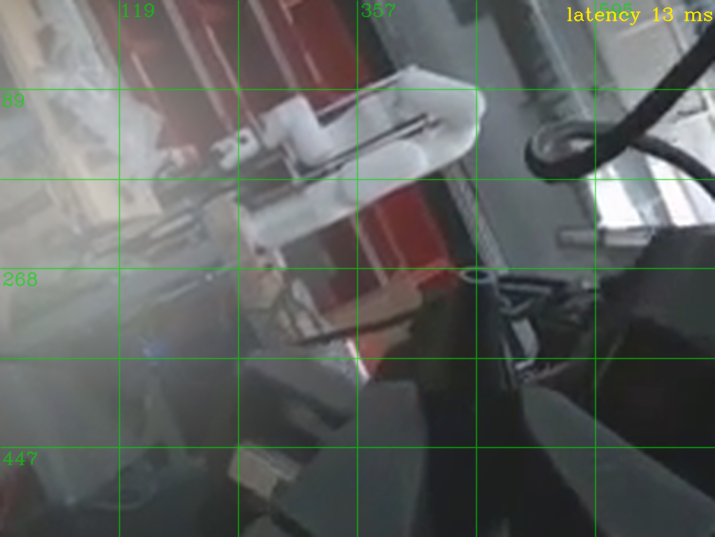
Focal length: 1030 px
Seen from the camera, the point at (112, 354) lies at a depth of 3.13 metres.
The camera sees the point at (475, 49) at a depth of 4.65 metres.
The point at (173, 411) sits 3.20 metres from the camera.
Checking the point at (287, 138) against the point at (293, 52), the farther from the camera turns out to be the point at (293, 52).
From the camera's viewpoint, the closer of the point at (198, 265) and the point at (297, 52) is the point at (198, 265).
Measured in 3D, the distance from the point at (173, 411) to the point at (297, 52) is 1.80 metres.
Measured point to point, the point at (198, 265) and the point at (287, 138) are 0.35 metres apart.
